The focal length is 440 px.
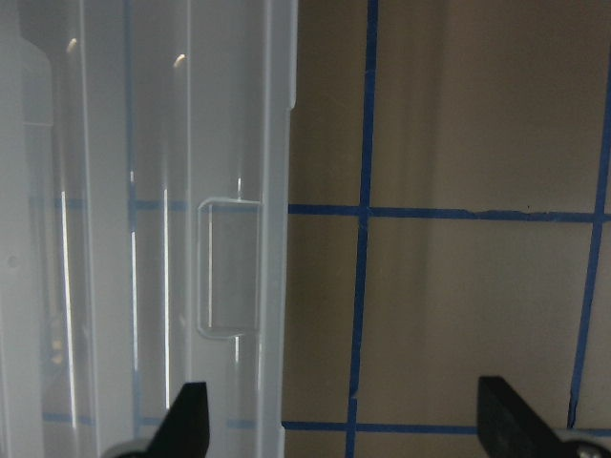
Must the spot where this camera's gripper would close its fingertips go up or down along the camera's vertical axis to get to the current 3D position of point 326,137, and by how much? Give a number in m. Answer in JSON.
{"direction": "up", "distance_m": 0.147}

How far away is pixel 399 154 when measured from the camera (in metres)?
0.44

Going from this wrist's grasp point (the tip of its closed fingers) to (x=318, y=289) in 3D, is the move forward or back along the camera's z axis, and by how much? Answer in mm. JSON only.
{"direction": "forward", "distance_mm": 300}

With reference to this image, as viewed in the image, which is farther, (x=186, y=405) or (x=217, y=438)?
(x=217, y=438)

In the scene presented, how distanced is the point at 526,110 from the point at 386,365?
294 millimetres

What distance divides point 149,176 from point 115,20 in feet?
0.49

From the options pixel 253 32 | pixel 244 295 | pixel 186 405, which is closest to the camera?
pixel 186 405

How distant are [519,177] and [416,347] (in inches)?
7.96

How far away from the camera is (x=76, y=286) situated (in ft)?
1.51

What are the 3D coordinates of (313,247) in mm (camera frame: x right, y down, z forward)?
(6, 19, 453)

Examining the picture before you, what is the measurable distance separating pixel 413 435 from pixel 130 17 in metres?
0.52

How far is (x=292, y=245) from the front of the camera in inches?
17.85

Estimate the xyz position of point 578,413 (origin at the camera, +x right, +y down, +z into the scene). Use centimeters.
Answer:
(29.4, 20.1, 47.9)

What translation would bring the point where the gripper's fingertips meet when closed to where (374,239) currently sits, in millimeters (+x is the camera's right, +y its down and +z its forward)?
(57, -47, 291)

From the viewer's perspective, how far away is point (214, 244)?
1.488 ft

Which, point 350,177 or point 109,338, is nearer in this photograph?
point 350,177

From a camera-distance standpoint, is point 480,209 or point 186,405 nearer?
point 186,405

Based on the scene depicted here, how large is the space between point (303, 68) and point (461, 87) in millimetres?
153

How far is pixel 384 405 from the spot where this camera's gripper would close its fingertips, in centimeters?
35.4

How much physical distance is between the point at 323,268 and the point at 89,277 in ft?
0.79

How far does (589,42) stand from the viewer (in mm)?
419

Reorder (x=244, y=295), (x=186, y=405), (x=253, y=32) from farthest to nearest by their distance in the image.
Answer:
(x=244, y=295), (x=253, y=32), (x=186, y=405)

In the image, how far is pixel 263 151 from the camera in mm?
438

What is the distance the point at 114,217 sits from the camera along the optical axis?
0.45 metres

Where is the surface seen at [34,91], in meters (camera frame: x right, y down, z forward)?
(-0.265, -0.134, 0.429)

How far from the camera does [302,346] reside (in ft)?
1.54

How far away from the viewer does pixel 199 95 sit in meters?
0.43
